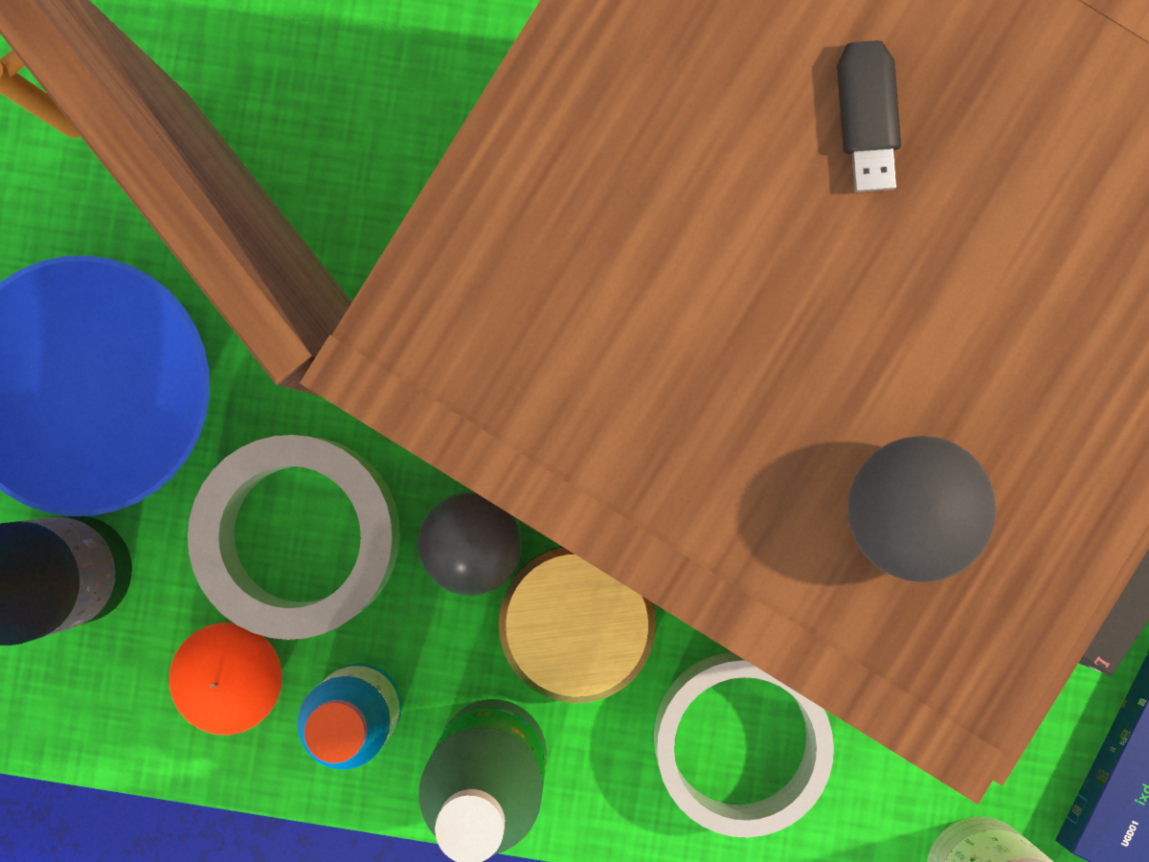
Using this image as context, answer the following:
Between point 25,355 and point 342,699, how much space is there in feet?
0.900

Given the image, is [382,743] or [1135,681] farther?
[1135,681]

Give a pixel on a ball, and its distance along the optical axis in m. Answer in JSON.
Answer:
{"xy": [921, 509], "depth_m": 0.555}

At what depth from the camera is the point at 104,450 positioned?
3.593ft

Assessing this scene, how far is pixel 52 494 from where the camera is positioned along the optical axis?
1.070m

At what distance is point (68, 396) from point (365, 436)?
16.7 centimetres

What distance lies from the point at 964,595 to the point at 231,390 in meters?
0.596

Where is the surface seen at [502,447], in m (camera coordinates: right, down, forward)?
(-0.022, 0.005, 0.597)

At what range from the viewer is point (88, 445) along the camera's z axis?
3.594 feet

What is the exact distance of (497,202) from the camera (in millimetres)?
599

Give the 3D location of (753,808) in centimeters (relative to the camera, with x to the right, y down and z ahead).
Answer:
(9.8, 20.7, 107.9)

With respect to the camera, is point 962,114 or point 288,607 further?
point 288,607

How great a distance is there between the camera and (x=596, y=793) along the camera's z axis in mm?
1095

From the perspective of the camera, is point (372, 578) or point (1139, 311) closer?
point (1139, 311)

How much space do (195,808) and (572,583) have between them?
0.797 meters

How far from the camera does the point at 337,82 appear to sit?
43.41 inches

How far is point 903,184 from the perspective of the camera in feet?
1.965

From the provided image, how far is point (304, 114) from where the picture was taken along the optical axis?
110.2 centimetres
